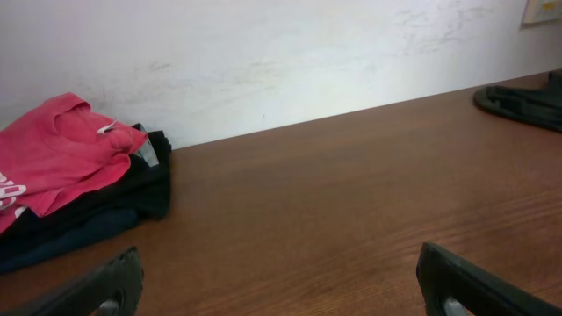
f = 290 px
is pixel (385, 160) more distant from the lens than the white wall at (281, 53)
Nope

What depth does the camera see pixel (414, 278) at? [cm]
About 28.2 cm

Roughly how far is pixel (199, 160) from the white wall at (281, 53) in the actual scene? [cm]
About 27.1 cm

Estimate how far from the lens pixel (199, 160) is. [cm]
About 55.2 cm

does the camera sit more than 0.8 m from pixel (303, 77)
Nope

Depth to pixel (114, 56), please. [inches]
About 19.8 in

